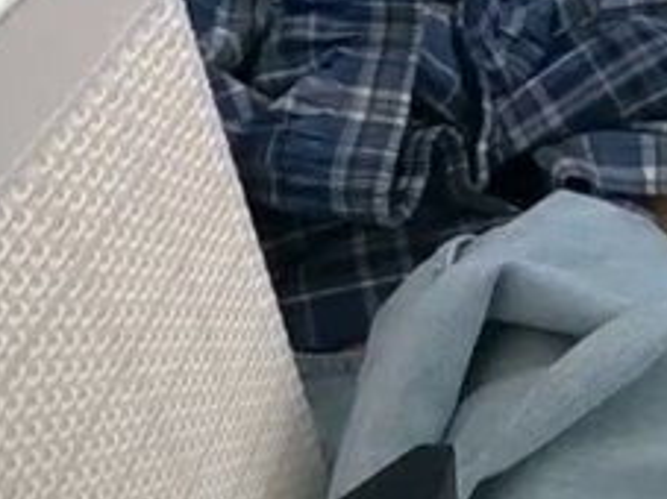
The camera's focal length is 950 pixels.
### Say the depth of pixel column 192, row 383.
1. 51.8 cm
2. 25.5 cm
2

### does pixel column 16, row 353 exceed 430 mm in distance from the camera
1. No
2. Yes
1

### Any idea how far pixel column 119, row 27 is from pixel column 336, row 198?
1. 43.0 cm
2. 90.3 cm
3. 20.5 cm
3

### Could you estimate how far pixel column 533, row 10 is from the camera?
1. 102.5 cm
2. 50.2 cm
2

